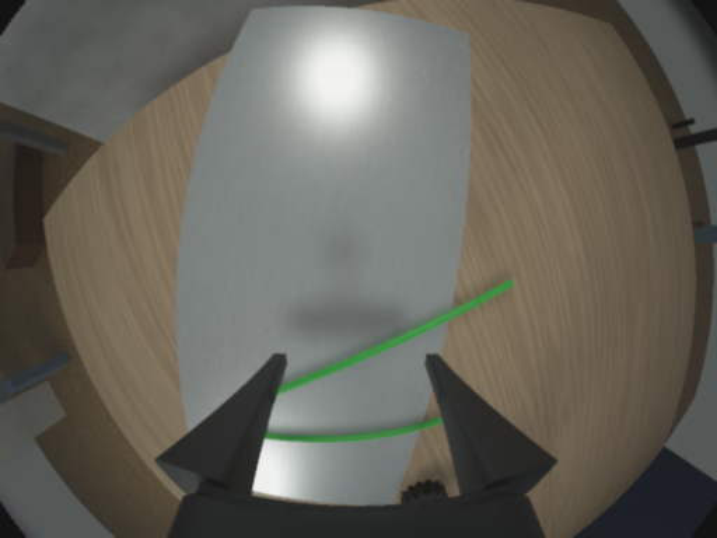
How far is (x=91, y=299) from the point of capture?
0.172 m

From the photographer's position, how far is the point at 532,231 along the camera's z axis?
18.8 cm

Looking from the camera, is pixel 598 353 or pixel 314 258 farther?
pixel 598 353

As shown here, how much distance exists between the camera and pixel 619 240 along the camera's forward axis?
0.640ft

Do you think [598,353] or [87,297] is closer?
[87,297]

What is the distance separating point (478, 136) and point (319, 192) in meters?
0.134

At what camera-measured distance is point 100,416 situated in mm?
912

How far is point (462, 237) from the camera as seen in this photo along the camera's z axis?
0.185 m

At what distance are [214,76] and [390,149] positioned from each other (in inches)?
6.64

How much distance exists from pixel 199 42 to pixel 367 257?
441 millimetres

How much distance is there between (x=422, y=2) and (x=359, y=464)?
45.3 cm

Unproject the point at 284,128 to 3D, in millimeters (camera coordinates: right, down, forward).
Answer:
(-54, -104, 172)

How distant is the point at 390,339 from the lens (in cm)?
18.8

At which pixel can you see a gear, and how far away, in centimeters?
(423,492), 18.7 centimeters

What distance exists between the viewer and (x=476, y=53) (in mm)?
173

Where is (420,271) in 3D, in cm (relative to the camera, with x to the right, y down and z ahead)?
(4.4, 0.1, 18.5)

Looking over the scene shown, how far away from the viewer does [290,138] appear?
0.173 m

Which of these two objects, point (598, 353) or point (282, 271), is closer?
point (282, 271)
